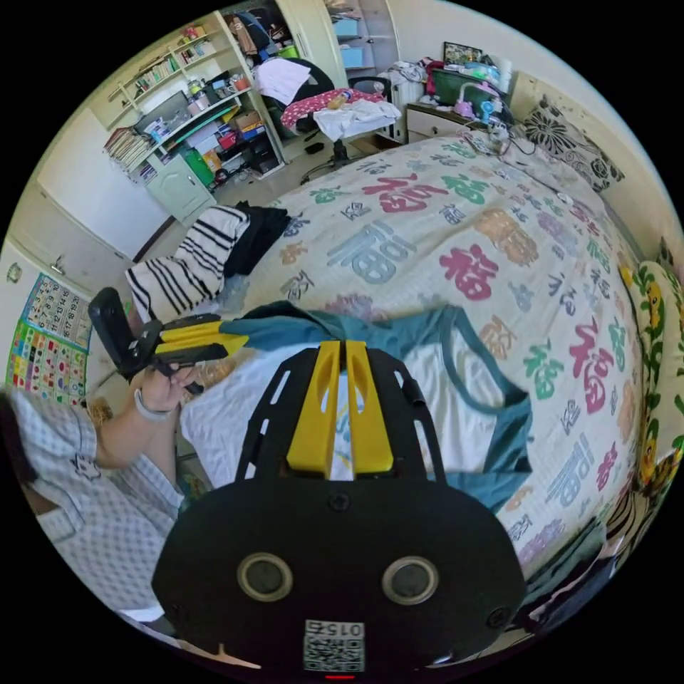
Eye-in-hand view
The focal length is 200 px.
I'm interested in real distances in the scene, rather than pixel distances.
- what is distance between the point at (x=288, y=180) and the point at (x=479, y=363)
Reply in plain English.
- The distance separating the point at (x=288, y=180) and the point at (x=479, y=363) is roughly 161.2 centimetres.
- What's the depth of the point at (x=225, y=225) in this frame? Reply in plain English.
- The estimated depth of the point at (x=225, y=225) from the camera is 31.7 centimetres.
- how much farther is the point at (x=262, y=298) compared to the point at (x=479, y=363)
Reply in plain English.
- The depth of the point at (x=262, y=298) exceeds that of the point at (x=479, y=363) by 10.2 centimetres.
- What's the distance to the point at (x=238, y=380) from the camera position? Reply in plain English.
- Looking through the camera, the point at (x=238, y=380) is about 33.1 centimetres away.
